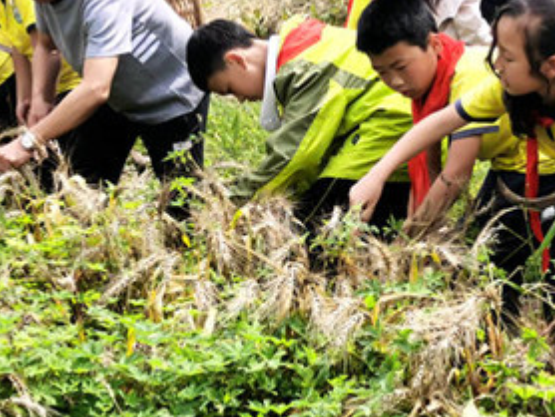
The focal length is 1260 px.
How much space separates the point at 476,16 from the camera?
16.5 feet

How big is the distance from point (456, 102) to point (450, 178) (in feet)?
0.75

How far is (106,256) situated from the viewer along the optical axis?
12.8ft

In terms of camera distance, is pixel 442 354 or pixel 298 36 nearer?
pixel 442 354

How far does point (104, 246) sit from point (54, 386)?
34.1 inches

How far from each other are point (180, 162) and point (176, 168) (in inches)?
6.0

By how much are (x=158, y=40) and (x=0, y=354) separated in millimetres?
1938

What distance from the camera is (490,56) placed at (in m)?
3.51

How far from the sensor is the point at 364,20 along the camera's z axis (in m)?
3.62

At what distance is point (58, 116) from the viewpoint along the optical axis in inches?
170

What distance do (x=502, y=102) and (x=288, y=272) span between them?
764 millimetres

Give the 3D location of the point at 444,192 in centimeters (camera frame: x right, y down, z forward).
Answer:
(49, -5, 367)

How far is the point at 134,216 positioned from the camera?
4036 mm

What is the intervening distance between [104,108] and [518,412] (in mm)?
2569

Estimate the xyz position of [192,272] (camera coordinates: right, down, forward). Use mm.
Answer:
(-251, 188, 3746)

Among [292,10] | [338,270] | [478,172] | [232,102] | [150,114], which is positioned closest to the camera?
[338,270]

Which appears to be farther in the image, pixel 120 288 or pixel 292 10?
pixel 292 10

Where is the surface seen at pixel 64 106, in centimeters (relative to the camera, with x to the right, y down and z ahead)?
(-73, -35, 429)

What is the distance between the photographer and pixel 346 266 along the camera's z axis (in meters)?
3.49

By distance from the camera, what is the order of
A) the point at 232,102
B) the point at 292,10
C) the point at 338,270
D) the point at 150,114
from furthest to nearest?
the point at 292,10 > the point at 232,102 > the point at 150,114 > the point at 338,270

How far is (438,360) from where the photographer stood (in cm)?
291

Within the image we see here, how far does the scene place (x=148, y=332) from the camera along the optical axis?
3238mm

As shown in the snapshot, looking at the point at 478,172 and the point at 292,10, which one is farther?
the point at 292,10
